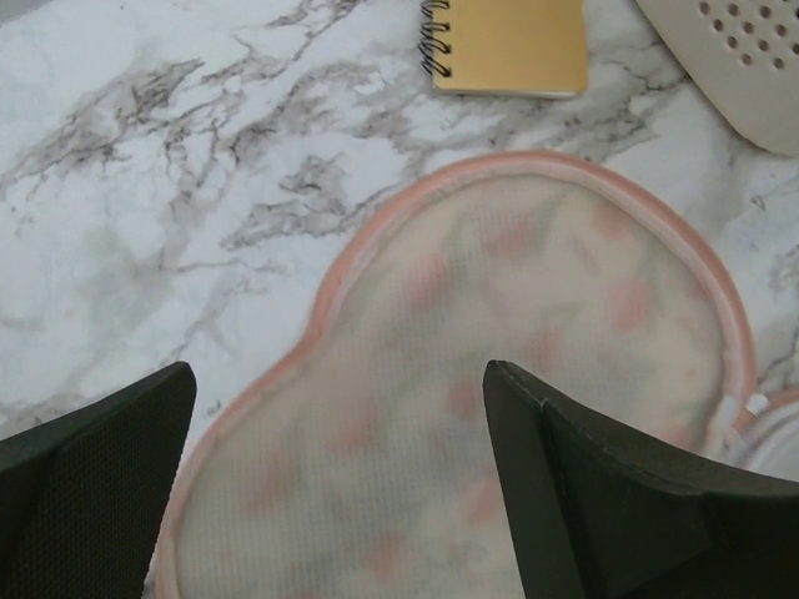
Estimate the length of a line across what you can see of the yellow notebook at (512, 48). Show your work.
Physical span ≈ 8.7 cm
Edge pixels: (420, 48), (586, 48)
Apparent span = 586 - 420 = 166 px
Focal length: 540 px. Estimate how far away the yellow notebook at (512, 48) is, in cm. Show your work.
Distance from the camera = focal length · physical span / apparent span = 540 · 8.7 / 166 = 28.3 cm
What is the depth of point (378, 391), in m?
0.256
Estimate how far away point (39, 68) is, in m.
0.277
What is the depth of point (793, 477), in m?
0.255
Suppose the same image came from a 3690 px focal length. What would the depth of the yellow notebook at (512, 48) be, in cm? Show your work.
Distance from the camera = focal length · physical span / apparent span = 3690 · 8.7 / 166 = 193.4 cm
